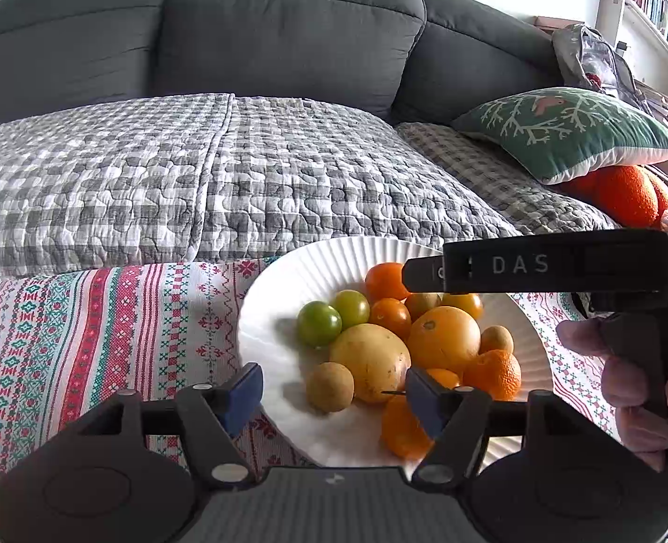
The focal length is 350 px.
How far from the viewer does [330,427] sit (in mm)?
167

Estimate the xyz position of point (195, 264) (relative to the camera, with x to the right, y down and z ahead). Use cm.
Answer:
(-11.3, -0.7, 27.1)

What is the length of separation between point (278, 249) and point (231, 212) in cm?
5.3

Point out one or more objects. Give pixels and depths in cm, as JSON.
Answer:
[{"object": "small brown fruit", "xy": [329, 386], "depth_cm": 17.0}, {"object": "pale yellow fruit", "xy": [371, 362], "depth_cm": 18.7}, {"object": "large yellow-orange citrus", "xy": [444, 341], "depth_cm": 20.6}, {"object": "white fluted plate", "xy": [274, 298], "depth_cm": 22.5}]

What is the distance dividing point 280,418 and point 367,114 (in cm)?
66.8

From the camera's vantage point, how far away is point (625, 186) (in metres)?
0.43

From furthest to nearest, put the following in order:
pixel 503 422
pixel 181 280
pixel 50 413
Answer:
pixel 181 280, pixel 50 413, pixel 503 422

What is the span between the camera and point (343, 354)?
193mm

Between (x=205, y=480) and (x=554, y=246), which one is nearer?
(x=205, y=480)

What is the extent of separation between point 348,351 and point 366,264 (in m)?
0.10

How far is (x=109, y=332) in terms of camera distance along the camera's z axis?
0.689 feet

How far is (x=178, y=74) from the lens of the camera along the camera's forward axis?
0.61 metres

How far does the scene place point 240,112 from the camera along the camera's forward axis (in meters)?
0.57

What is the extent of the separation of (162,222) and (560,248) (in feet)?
0.90

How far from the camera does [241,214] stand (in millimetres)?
293

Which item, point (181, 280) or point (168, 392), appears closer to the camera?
point (168, 392)

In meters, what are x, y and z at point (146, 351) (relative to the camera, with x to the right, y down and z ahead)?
(-0.123, 0.051, 0.203)

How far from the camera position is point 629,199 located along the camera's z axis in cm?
42.6
